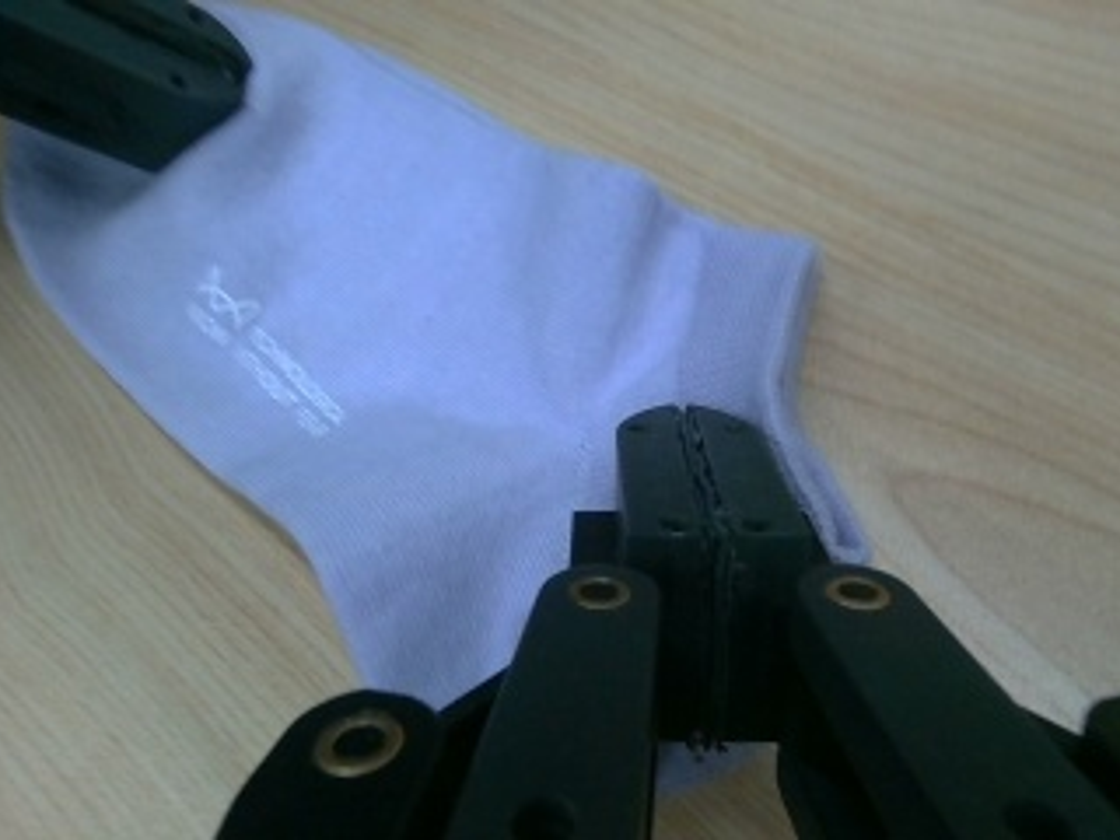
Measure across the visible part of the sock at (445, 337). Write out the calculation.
Physical size ≈ 7.9 cm
Opposite edges: (253, 498), (640, 174)
Size in pixels = √((640 − 253)² + (498 − 174)²) = 505 px
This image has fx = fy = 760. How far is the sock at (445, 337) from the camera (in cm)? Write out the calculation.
Depth = focal length × physical size ÷ size in pixels = 760 × 7.9 ÷ 505 = 11.9 cm
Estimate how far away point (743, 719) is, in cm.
7.6
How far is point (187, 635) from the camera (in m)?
0.123
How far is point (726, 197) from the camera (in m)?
0.143
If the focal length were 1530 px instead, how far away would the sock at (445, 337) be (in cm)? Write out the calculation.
Depth = focal length × physical size ÷ size in pixels = 1530 × 7.9 ÷ 505 = 23.9 cm
